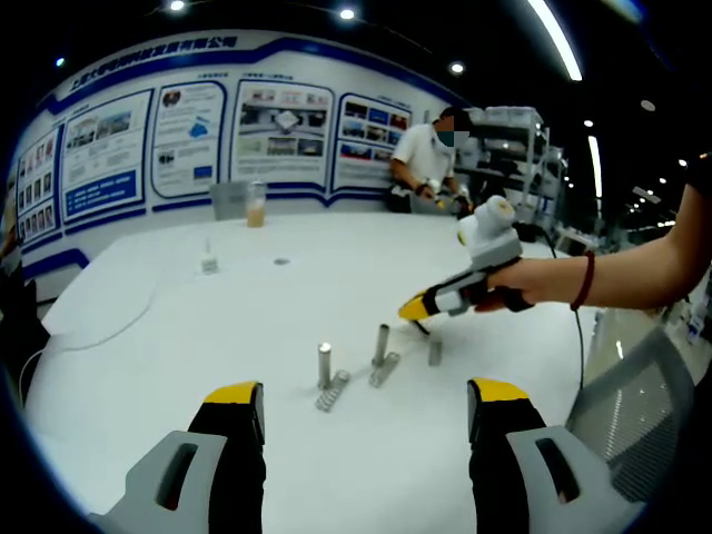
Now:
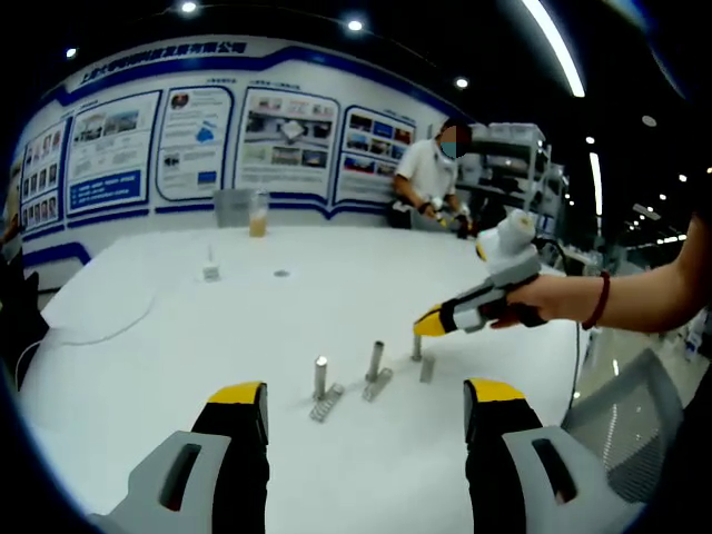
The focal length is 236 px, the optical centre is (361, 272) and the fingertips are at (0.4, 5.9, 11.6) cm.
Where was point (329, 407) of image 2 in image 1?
[335, 395]
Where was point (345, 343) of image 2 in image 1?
[346, 328]
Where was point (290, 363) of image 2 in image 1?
[291, 354]
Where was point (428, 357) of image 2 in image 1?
[435, 339]
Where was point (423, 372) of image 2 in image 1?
[431, 354]
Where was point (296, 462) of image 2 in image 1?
[300, 453]
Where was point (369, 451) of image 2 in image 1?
[378, 439]
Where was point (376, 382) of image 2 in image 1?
[383, 367]
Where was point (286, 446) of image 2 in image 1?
[290, 438]
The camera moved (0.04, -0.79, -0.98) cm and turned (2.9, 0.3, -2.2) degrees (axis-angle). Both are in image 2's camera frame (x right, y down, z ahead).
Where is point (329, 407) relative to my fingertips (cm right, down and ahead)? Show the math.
In image 1: (335, 395)
Lens distortion: too large to triangulate
Depth ≈ 22.8 cm
Right of the camera ≈ -3.5 cm
Down from the camera ≈ 14.8 cm
From the fingertips = (right, down, depth) − fingertips = (-3.5, 14.8, 22.8) − (0.4, 5.9, 11.6) = (-3.9, 8.9, 11.2) cm
Is that point where the fingertips would close? no
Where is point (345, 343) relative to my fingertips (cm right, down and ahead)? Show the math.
In image 1: (346, 328)
Lens distortion: small
Corrected for the turn = (346, 328) rotated by (-2.9, -0.3, 2.2) degrees = (342, 340)
Disparity in x = 342 − 345 = -3 px, too small to triangulate
Depth ≈ 34.6 cm
Right of the camera ≈ -2.5 cm
Down from the camera ≈ 10.7 cm
From the fingertips = (right, down, depth) − fingertips = (-2.5, 10.7, 34.6) − (0.4, 5.9, 11.6) = (-2.9, 4.8, 23.0) cm
Is that point where the fingertips would close? no
